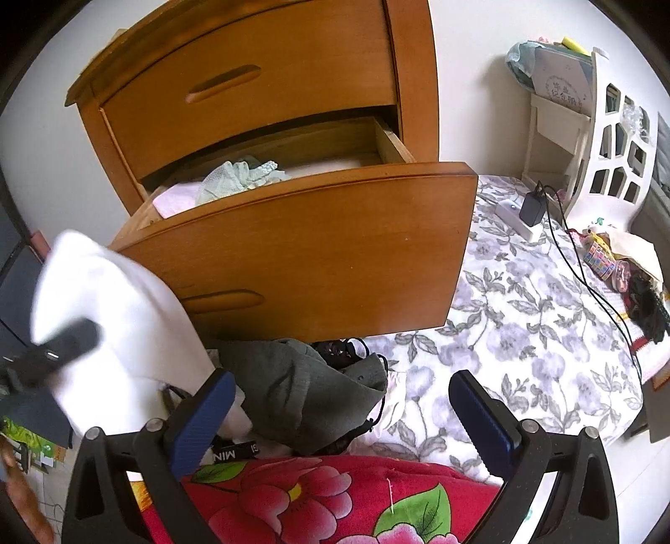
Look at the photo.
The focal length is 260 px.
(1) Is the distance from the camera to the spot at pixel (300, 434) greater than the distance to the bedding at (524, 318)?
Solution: no
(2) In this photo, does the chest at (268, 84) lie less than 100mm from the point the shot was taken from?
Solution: no
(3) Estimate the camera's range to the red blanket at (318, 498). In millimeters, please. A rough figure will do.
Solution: 102mm
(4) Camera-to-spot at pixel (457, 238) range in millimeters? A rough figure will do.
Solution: 142mm
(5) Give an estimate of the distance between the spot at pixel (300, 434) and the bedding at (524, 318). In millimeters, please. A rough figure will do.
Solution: 363mm
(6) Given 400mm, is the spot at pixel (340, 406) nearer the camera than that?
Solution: yes
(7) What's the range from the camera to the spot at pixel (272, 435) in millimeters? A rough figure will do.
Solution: 184mm
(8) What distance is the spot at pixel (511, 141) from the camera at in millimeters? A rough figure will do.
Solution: 530mm
